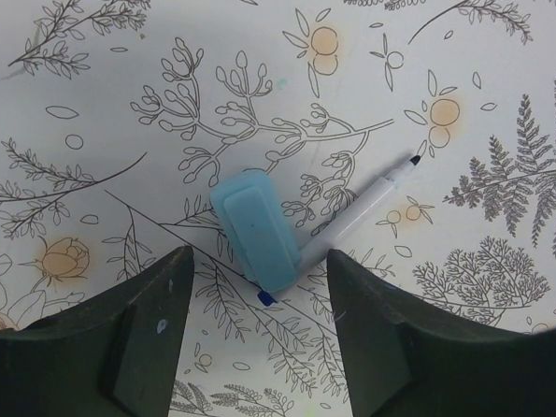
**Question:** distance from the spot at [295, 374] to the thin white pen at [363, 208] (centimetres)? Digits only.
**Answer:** 8.4

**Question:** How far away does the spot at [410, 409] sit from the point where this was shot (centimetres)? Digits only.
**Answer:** 6.9

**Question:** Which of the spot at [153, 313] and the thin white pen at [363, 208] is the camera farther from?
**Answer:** thin white pen at [363, 208]

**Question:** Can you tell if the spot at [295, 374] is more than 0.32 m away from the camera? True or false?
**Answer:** False.

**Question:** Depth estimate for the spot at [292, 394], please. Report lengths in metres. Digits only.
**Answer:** 0.172

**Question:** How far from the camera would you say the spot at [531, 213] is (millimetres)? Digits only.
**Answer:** 169

